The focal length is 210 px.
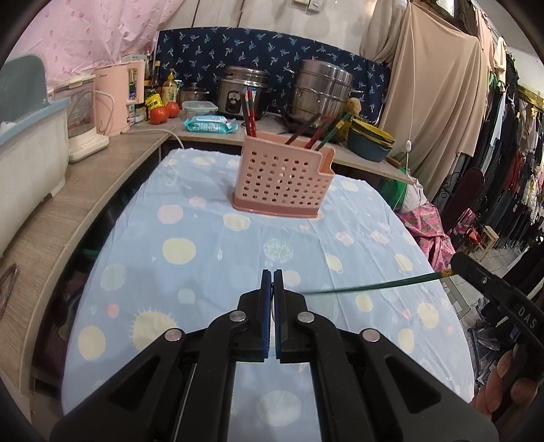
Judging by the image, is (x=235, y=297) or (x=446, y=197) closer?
(x=235, y=297)

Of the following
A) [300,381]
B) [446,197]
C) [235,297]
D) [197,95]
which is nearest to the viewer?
[300,381]

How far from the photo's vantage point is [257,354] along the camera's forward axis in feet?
0.219

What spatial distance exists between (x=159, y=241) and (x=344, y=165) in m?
0.725

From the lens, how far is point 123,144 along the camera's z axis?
44.2 cm

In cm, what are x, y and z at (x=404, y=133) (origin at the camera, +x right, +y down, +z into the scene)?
(84.7, -56.1, 106.8)

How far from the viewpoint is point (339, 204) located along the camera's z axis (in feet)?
1.678

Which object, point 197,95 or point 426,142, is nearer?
point 197,95

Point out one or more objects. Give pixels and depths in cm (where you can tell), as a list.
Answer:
- pink perforated utensil holder [284,182]: 37.4 cm
- white bin [27,170]
- blue spotted tablecloth [204,258]: 29.1 cm
- wooden counter [85,190]

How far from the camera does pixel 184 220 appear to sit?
1.105 ft

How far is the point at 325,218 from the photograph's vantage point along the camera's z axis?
0.446 m

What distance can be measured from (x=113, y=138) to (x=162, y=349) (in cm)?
67.7

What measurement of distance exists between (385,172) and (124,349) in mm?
993

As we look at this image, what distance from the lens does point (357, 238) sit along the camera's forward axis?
41.5cm

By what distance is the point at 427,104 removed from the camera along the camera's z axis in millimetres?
910

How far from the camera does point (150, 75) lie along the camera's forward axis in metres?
0.782

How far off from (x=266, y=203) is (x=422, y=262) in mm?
403

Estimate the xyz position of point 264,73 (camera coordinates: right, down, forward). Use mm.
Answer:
(-40, -682, 796)
